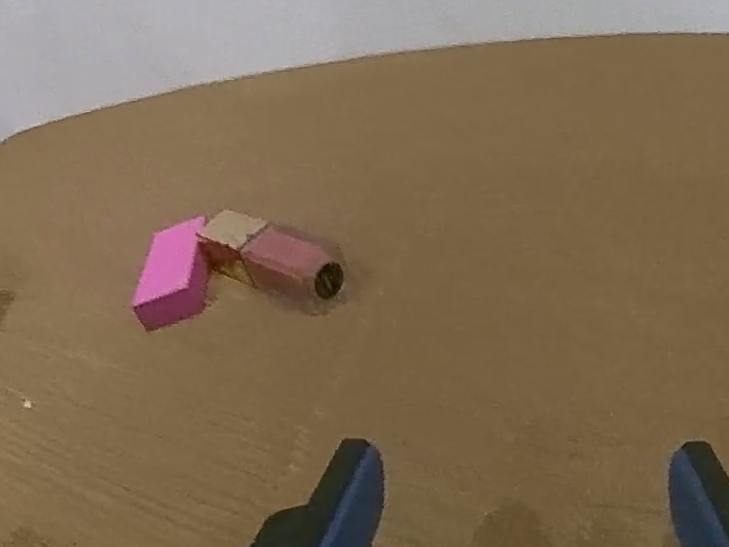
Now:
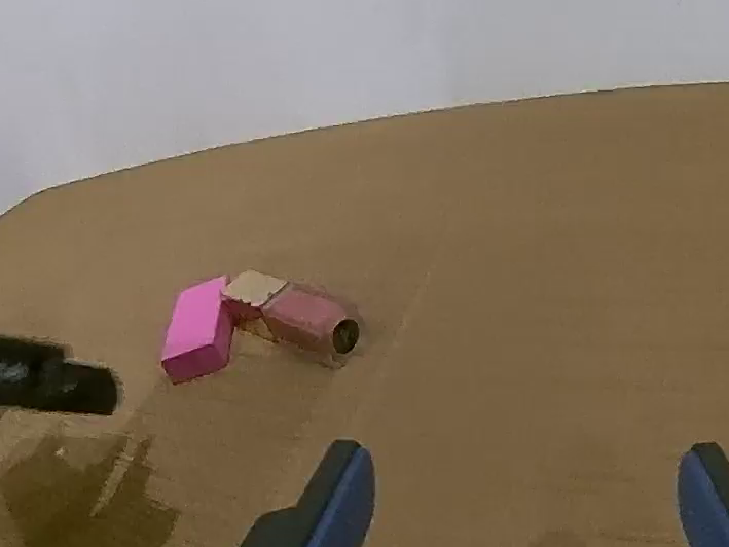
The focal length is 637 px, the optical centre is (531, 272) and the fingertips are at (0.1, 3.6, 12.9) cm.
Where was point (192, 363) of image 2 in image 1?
[166, 308]
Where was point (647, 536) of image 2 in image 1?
[635, 496]
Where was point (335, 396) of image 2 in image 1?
[318, 345]
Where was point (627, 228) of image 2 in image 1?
[623, 178]
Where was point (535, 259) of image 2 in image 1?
[527, 206]
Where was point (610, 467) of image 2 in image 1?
[599, 429]
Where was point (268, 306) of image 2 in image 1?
[247, 249]
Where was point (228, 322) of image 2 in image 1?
[204, 265]
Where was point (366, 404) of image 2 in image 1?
[350, 355]
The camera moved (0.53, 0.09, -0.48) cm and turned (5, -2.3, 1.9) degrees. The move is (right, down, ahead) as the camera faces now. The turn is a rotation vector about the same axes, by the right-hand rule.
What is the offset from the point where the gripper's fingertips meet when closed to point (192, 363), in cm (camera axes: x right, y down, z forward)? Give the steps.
Same point in image 1: (166, 308)
Lens distortion: too large to triangulate
Estimated depth ≈ 27.7 cm
Right of the camera ≈ -16.5 cm
Down from the camera ≈ 4.4 cm
From the fingertips = (right, down, depth) − fingertips = (-16.5, 4.4, 27.7) − (0.1, 3.6, 12.9) = (-16.6, 0.8, 14.8) cm
Would closing now pinch that exact spot? no
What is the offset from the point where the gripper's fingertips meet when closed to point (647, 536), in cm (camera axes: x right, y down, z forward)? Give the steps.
Same point in image 1: (635, 496)
Lens distortion: too large to triangulate
Estimated depth ≈ 17.2 cm
Right of the camera ≈ 3.4 cm
Down from the camera ≈ 7.7 cm
From the fingertips = (right, down, depth) − fingertips = (3.4, 7.7, 17.2) − (0.1, 3.6, 12.9) = (3.3, 4.1, 4.3) cm
Would closing now pinch that exact spot? no
